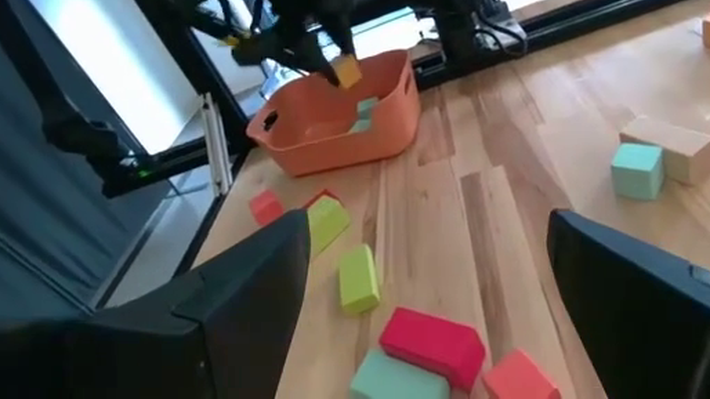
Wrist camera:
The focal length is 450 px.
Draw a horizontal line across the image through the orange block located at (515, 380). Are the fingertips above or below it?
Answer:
above
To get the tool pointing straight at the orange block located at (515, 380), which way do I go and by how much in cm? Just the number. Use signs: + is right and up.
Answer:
+5.7, -14.7
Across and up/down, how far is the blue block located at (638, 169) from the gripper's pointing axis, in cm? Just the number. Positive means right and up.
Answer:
+17.2, -7.3
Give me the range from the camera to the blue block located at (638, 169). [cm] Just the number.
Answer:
33.1
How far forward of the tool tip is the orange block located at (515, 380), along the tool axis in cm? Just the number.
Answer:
8.8
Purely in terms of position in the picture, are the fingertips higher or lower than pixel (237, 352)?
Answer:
higher
